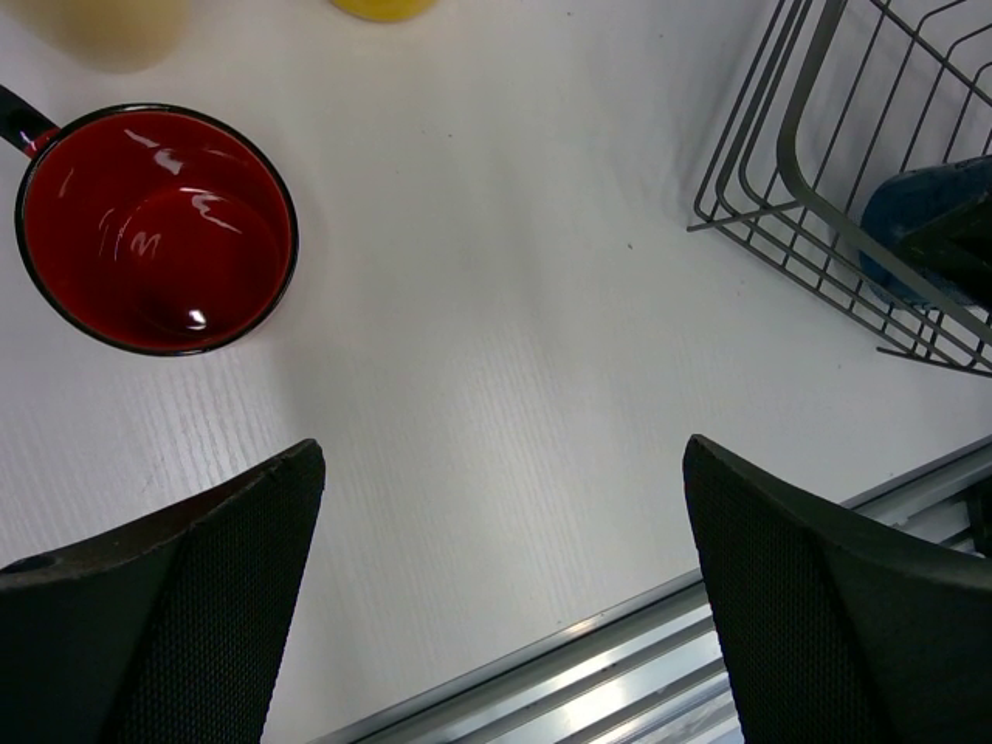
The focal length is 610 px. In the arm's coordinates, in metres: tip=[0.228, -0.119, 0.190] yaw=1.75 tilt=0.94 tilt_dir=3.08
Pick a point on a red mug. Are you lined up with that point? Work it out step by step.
Red mug: at (157, 217)
Where the gripper would land if it went straight down: (397, 417)
Offset right in the picture ≈ -0.111 m
Offset up in the picture ≈ 0.094 m
Picture right, in the arm's axes = (cos(yaw), sin(yaw)) = (cos(1.75), sin(1.75)) = (-0.178, 0.984)
Picture up, in the arm's axes = (-sin(yaw), cos(yaw)) = (-0.984, -0.178)
Move = offset right × picture right + offset up × picture up = -0.111 × (-0.178, 0.984) + 0.094 × (-0.984, -0.178) = (-0.073, -0.126) m
Target = tip + move = (0.228, -0.119) + (-0.073, -0.126) = (0.155, -0.245) m
Length of the move = √((-0.073)² + (-0.126)²) = 0.146 m
Lined up (within 0.02 m)? 0.146 ≥ 0.02, so no
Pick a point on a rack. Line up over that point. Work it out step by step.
Rack: at (887, 96)
Where the gripper would land if it went straight down: (397, 417)
Offset right in the picture ≈ 0.341 m
Offset up in the picture ≈ 0.217 m
Picture right, in the arm's axes = (cos(yaw), sin(yaw)) = (cos(1.75), sin(1.75)) = (-0.178, 0.984)
Picture up, in the arm's axes = (-sin(yaw), cos(yaw)) = (-0.984, -0.178)
Move = offset right × picture right + offset up × picture up = 0.341 × (-0.178, 0.984) + 0.217 × (-0.984, -0.178) = (-0.274, 0.297) m
Target = tip + move = (0.228, -0.119) + (-0.274, 0.297) = (-0.046, 0.178) m
Length of the move = √((-0.274)² + 0.297²) = 0.404 m
Lined up before the move (within 0.02 m)? 0.404 ≥ 0.02, so no
